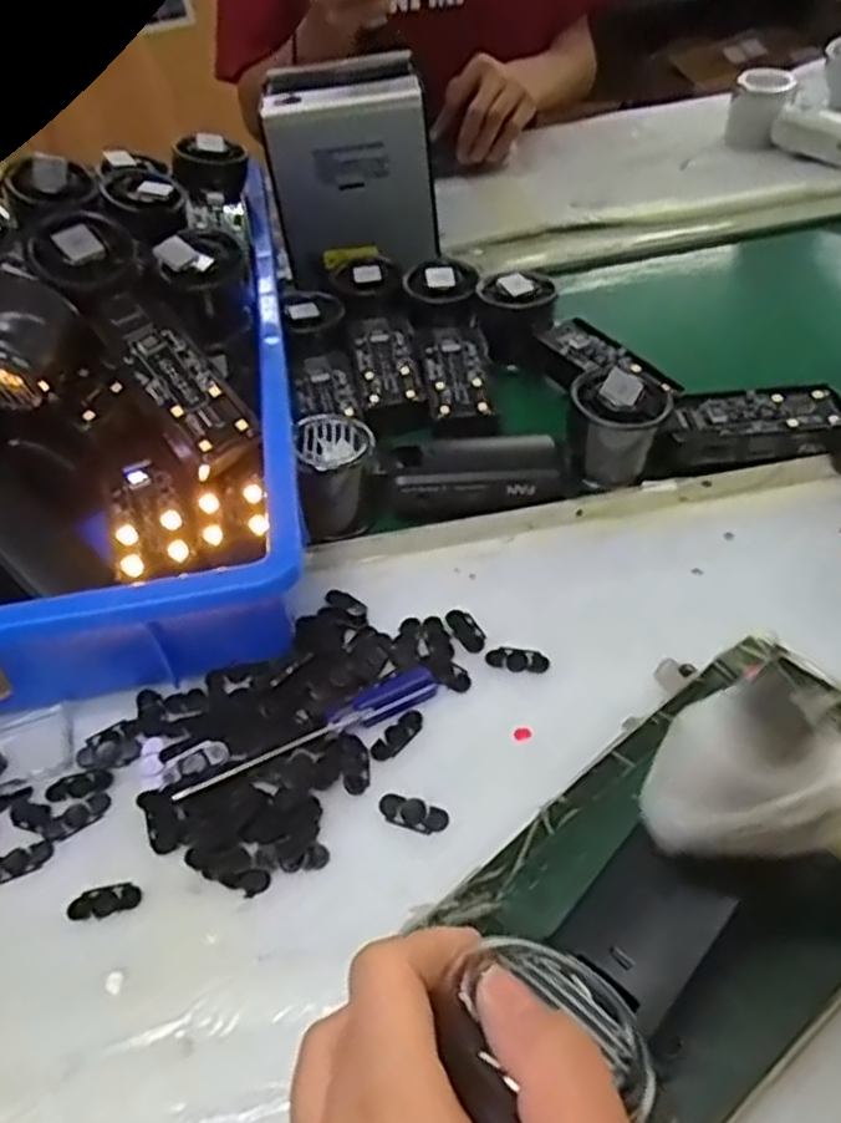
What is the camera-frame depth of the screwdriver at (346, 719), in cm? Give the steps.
Edges: (175, 802), (433, 673)
Actual size parallel to the image plane ≈ 12.9 cm
Size in the image = √((433 - 175)² + (802 - 673)²) = 288 px
Focal length ≈ 840 px
Depth = focal length · actual size / size in the image = 840 · 12.9 / 288 = 37.6 cm
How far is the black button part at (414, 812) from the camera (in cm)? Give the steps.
Edges: (379, 803), (448, 825)
Actual size parallel to the image plane ≈ 3.0 cm
Size in the image = √((448 - 379)² + (825 - 803)²) = 72 px
Depth = focal length · actual size / size in the image = 840 · 3.0 / 72 = 35.0 cm
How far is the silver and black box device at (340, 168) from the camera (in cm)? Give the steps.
Edges: (372, 53), (405, 272)
Actual size parallel to the image plane ≈ 18.2 cm
Size in the image = √((405 - 372)² + (272 - 53)²) = 221 px
Depth = focal length · actual size / size in the image = 840 · 18.2 / 221 = 69.2 cm
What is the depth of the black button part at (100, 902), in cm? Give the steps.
Edges: (66, 910), (142, 894)
Actual size parallel to the image plane ≈ 3.1 cm
Size in the image = √((142 - 66)² + (910 - 894)²) = 78 px
Depth = focal length · actual size / size in the image = 840 · 3.1 / 78 = 33.4 cm
